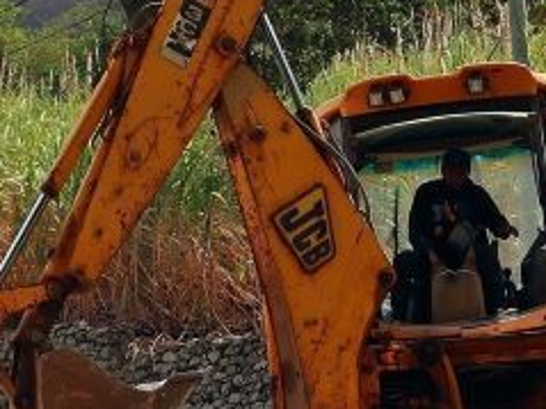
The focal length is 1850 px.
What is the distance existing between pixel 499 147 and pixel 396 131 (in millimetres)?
553

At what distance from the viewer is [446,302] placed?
8.81 m

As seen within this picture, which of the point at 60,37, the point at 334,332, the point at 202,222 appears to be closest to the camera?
the point at 334,332

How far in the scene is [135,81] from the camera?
26.3 feet

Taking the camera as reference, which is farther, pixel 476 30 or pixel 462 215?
pixel 476 30

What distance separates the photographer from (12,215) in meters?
18.1

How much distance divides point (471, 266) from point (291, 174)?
135 cm

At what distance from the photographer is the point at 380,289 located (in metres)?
7.98

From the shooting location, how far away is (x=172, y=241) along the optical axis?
644 inches

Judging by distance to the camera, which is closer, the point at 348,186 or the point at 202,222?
the point at 348,186

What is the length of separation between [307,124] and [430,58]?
9.23 metres

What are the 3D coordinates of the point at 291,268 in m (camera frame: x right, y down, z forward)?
(0.08, 0.28, 8.06)

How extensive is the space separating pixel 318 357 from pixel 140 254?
345 inches

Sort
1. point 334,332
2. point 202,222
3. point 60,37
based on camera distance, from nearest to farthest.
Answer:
1. point 334,332
2. point 202,222
3. point 60,37

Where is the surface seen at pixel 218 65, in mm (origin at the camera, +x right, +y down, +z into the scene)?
(-240, -605, 8069)

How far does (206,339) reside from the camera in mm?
15906

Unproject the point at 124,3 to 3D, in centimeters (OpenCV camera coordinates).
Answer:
(-160, -215, 1989)

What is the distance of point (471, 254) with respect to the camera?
29.6 feet

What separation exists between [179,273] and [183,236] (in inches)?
13.3

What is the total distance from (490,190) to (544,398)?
4.20 feet

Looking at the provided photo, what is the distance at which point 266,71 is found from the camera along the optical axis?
62.7 feet

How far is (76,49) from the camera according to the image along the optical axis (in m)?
38.8
